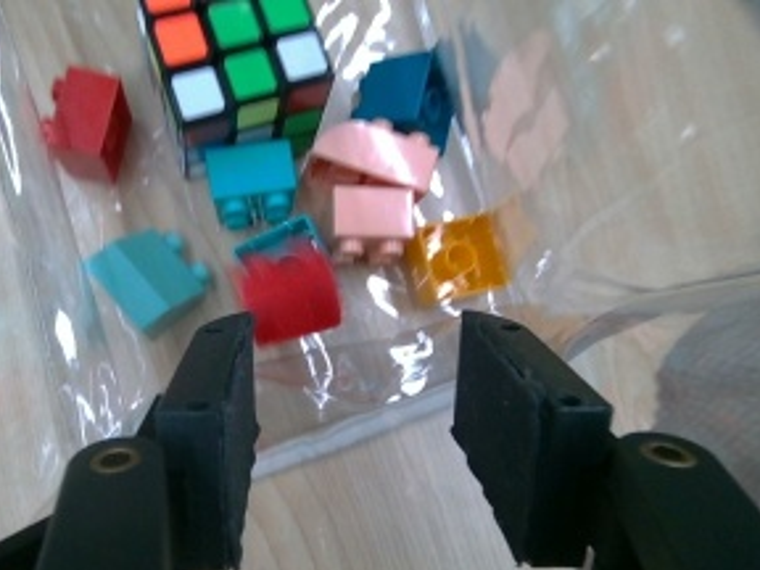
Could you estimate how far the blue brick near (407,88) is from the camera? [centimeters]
22.9 cm
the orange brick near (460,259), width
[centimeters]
3.9 cm
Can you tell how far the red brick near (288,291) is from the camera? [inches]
8.0 in
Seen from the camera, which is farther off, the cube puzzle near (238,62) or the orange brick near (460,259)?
The orange brick
